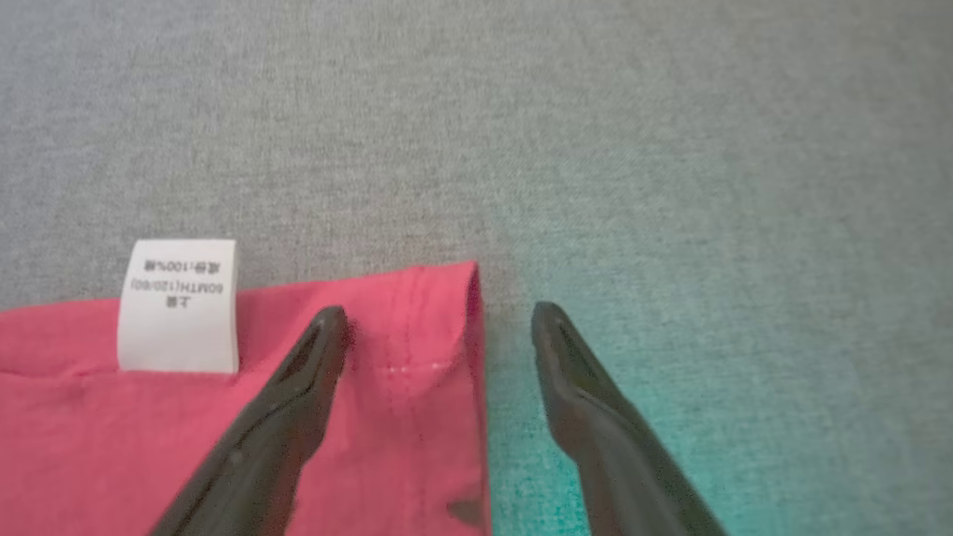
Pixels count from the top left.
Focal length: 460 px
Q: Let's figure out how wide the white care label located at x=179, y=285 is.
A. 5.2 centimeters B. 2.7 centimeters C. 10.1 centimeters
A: B. 2.7 centimeters
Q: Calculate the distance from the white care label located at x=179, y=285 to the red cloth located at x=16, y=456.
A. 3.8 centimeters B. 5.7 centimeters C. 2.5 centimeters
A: B. 5.7 centimeters
